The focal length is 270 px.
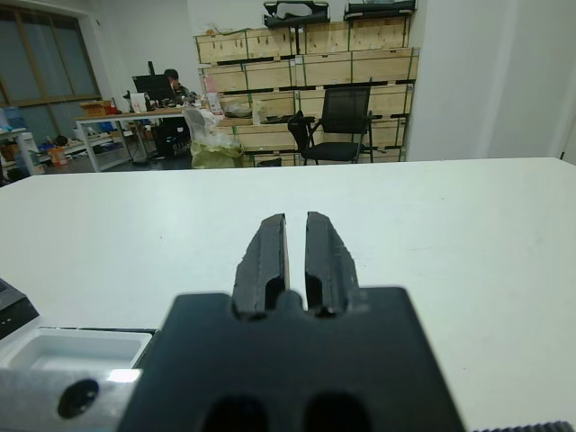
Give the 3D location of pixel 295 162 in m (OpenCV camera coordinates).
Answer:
(-0.018, -0.676, 2.634)

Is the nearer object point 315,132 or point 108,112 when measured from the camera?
point 315,132

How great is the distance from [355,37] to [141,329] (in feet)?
9.575

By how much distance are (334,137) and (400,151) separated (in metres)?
0.669

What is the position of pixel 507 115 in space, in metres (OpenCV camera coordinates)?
(1.788, -0.984, 2.250)

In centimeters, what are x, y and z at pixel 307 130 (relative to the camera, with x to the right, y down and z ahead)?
(8.3, -83.8, 223.8)

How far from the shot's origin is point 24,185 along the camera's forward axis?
2.197ft

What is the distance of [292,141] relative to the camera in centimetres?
256.1

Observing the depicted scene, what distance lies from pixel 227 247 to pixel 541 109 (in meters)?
3.004

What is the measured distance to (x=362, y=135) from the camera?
2112 millimetres

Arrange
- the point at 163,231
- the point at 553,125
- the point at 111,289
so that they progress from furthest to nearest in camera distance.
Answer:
the point at 553,125 → the point at 163,231 → the point at 111,289

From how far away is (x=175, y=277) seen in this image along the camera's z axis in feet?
0.963

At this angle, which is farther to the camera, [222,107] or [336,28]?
[222,107]

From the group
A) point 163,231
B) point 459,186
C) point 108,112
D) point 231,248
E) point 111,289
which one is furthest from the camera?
point 108,112

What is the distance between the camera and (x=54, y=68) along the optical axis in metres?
3.532

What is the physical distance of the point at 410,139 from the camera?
245.6 cm

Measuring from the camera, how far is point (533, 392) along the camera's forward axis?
16.4cm

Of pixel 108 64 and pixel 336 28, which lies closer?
pixel 336 28

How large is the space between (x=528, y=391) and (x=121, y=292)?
0.350m

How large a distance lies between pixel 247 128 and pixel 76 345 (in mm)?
2610

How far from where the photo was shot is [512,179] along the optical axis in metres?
0.482

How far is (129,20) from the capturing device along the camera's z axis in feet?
11.845

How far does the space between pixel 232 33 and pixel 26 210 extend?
8.791 ft
